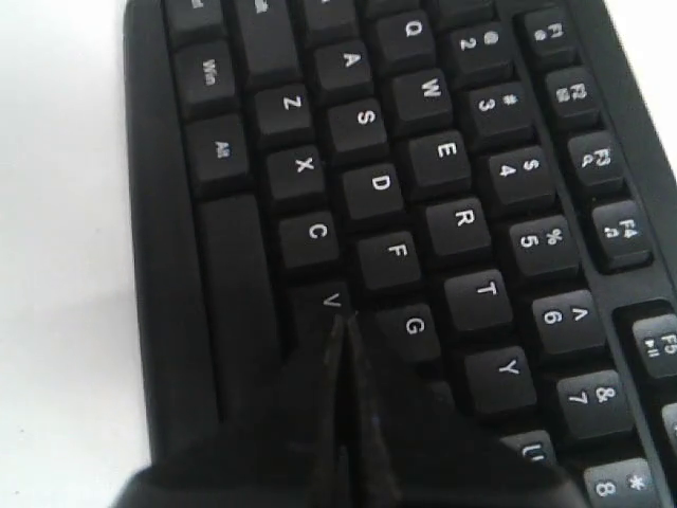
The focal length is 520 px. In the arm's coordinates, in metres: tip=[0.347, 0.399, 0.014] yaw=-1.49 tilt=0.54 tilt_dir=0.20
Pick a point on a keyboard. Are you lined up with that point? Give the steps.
Keyboard: pixel (423, 158)
Going straight down, the gripper lands at: (345, 376)
Error right in the image ≈ 0.020 m
Error up in the image ≈ 0.056 m
Image right, in the arm's axes = (cos(yaw), sin(yaw)) = (cos(-1.49), sin(-1.49)) = (0.081, -0.997)
Image up, in the arm's axes = (-sin(yaw), cos(yaw)) = (0.997, 0.081)
Move = error right × image right + error up × image up = 0.020 × (0.081, -0.997) + 0.056 × (0.997, 0.081) = (0.057, -0.015) m
New position = tip + move = (0.347, 0.399) + (0.057, -0.015) = (0.404, 0.384) m
Distance to move = √(0.057² + (-0.015)²) = 0.059 m
Lined up (within 0.02 m)? 0.059 ≥ 0.02, so no
